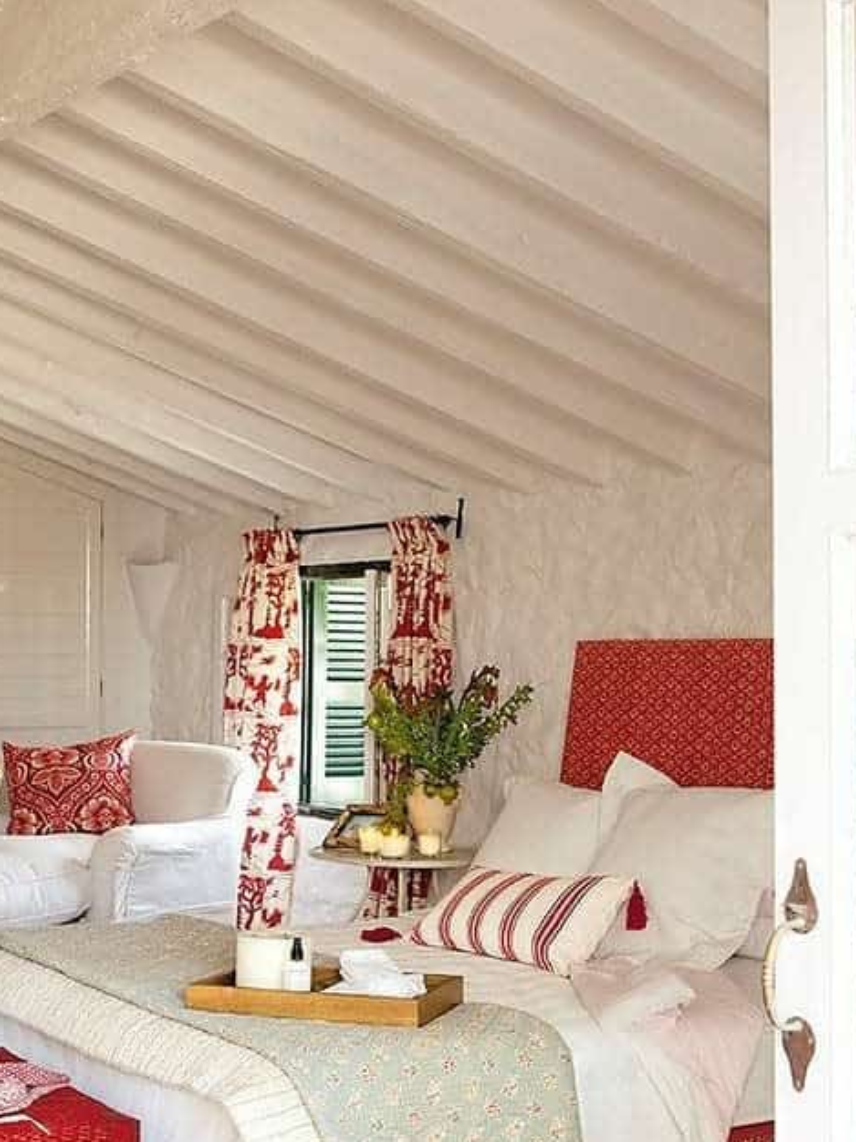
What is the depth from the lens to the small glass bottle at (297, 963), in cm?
441.0
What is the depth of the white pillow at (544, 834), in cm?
560.5
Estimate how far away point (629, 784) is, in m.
5.602
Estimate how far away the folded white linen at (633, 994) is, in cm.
444.9
